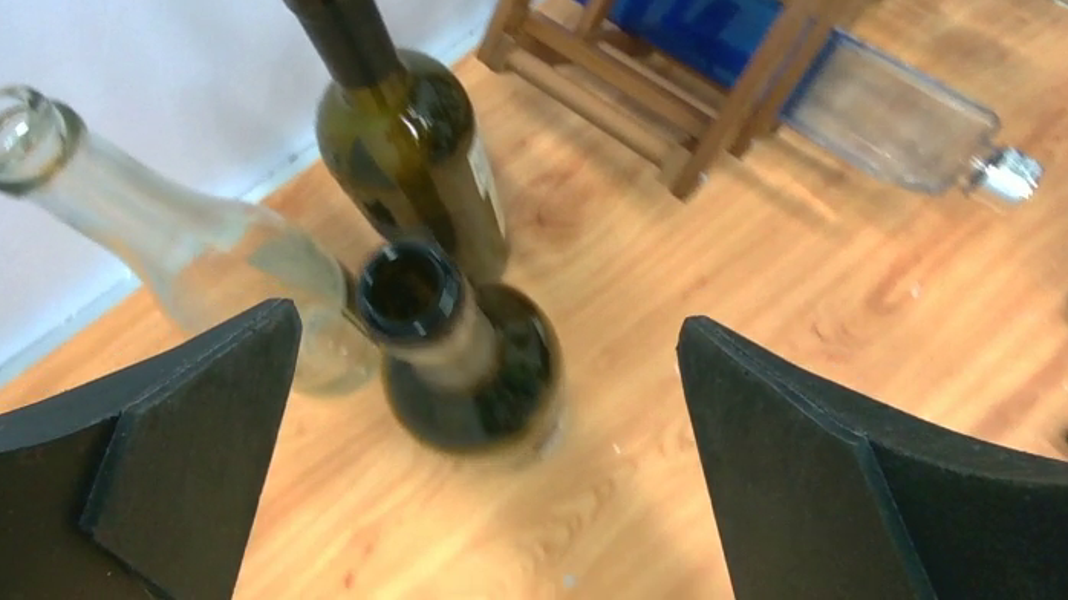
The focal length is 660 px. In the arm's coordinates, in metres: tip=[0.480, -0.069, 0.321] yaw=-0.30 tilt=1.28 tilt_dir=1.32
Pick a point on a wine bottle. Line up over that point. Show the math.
Wine bottle: pixel (465, 332)
Spot straight below the gripper: (535, 402)
Gap right in the picture ≈ -0.011 m
Gap up in the picture ≈ 0.006 m
Picture right, in the arm's axes = (cos(yaw), sin(yaw)) = (cos(-0.30), sin(-0.30)) = (0.955, -0.296)
Picture up, in the arm's axes = (-sin(yaw), cos(yaw)) = (0.296, 0.955)
Move = gap right · picture right + gap up · picture up = -0.011 · (0.955, -0.296) + 0.006 · (0.296, 0.955) = (-0.009, 0.009) m
Goal = tip + move = (0.480, -0.069) + (-0.009, 0.009) = (0.471, -0.060) m
Distance to move = √((-0.009)² + 0.009²) = 0.013 m
Lined up before the move (within 0.02 m)? 0.013 < 0.02, so yes
